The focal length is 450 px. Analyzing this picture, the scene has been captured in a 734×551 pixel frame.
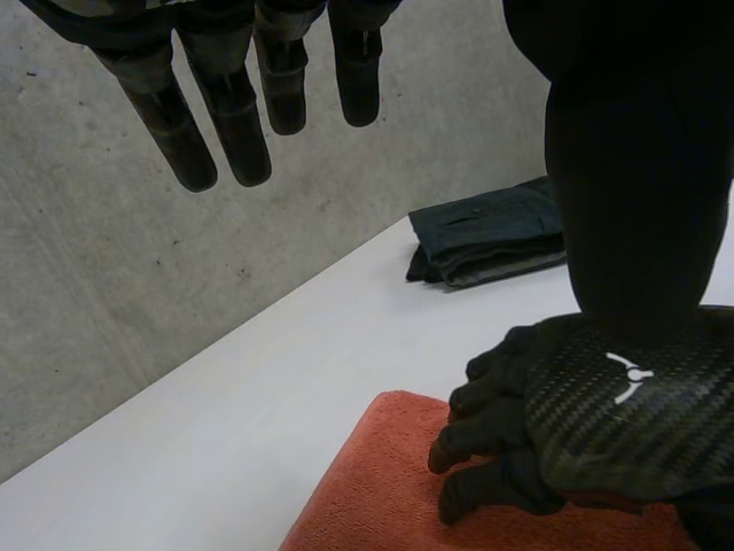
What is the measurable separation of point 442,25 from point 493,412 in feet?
3.499

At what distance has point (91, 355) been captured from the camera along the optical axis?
607 millimetres

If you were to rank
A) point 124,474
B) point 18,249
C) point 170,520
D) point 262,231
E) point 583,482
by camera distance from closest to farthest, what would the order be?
1. point 583,482
2. point 170,520
3. point 124,474
4. point 18,249
5. point 262,231

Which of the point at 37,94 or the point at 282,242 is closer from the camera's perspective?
the point at 37,94

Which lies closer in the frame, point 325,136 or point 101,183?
point 101,183

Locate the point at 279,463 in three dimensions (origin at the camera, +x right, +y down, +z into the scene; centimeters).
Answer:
(-7.8, 16.2, 39.4)

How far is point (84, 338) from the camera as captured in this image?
0.601 m

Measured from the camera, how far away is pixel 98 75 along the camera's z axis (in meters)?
0.594

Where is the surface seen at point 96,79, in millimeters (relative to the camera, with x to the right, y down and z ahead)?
(-361, -266, 593)

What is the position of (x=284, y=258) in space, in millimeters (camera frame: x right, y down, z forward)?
(-148, -37, 804)

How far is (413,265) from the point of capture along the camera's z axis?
2.138 ft

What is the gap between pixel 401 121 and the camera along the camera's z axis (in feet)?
3.224

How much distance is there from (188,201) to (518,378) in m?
0.600

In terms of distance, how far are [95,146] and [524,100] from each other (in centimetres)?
115.3

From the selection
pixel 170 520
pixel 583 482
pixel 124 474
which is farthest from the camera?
pixel 124 474

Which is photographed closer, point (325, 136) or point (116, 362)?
point (116, 362)

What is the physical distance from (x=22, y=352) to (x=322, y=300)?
0.398m

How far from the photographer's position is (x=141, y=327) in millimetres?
649

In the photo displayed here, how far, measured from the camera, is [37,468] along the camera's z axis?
547mm

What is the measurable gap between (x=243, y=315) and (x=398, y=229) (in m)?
0.363

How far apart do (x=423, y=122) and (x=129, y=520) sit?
0.922 m

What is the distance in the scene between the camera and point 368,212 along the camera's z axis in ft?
3.059

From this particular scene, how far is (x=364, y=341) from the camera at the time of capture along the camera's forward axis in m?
0.543
